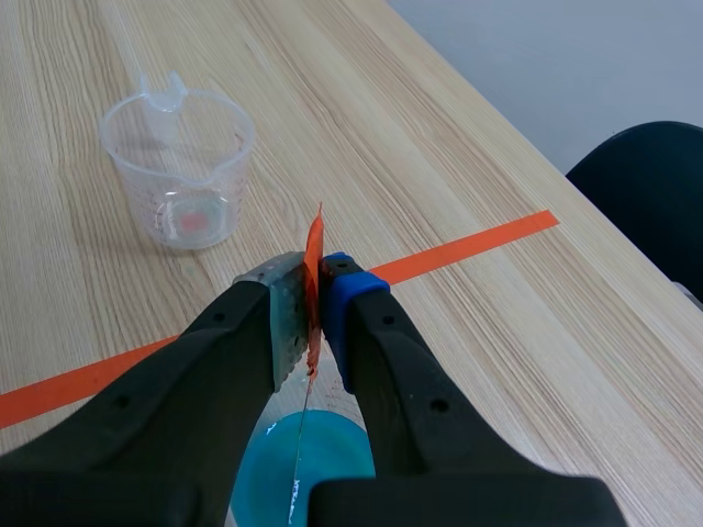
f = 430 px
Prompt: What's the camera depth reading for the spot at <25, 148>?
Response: 14 inches

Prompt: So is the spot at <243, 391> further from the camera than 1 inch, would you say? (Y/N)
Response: Y

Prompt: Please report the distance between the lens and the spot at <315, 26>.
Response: 22 inches

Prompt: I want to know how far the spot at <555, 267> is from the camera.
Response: 16 inches

